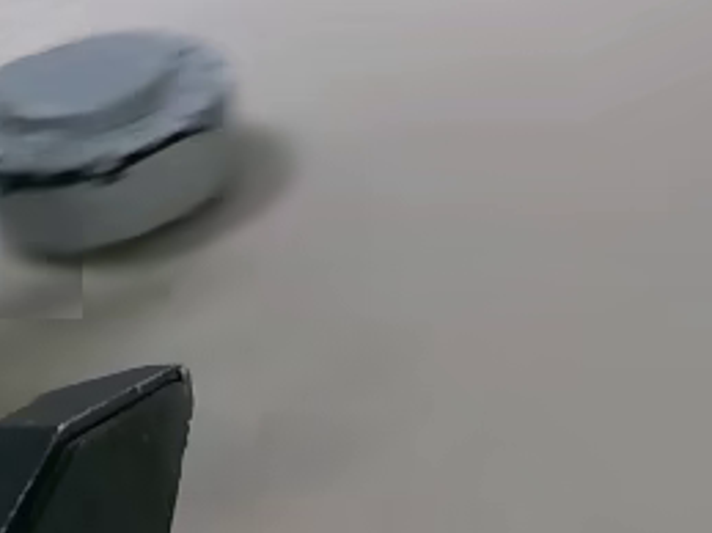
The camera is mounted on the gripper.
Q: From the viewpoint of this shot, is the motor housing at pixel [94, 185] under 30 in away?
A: Yep
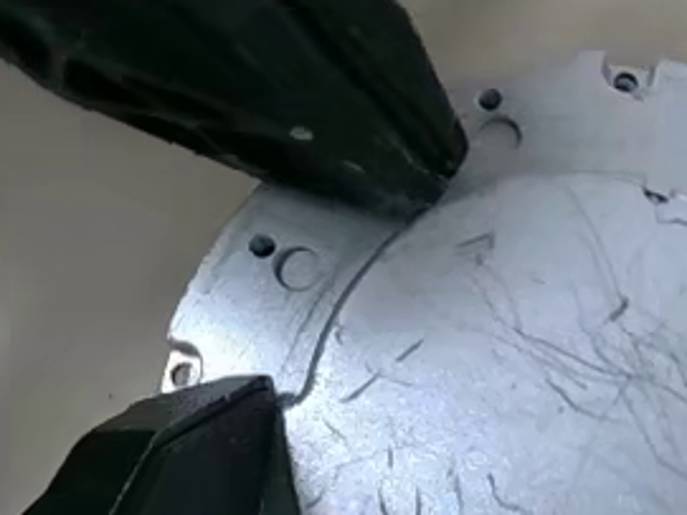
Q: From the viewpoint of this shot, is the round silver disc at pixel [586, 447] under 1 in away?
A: Nope
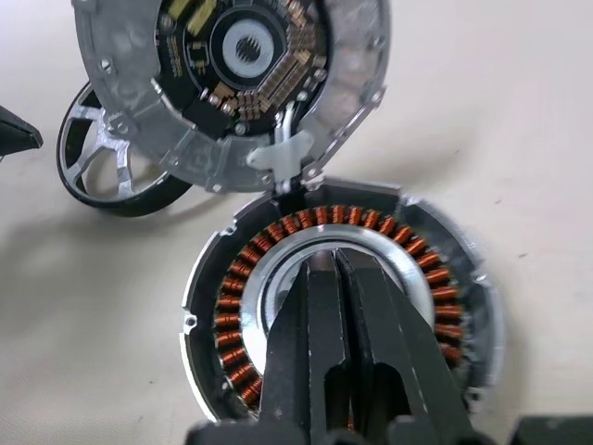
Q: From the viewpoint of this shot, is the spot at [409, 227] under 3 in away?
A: Nope
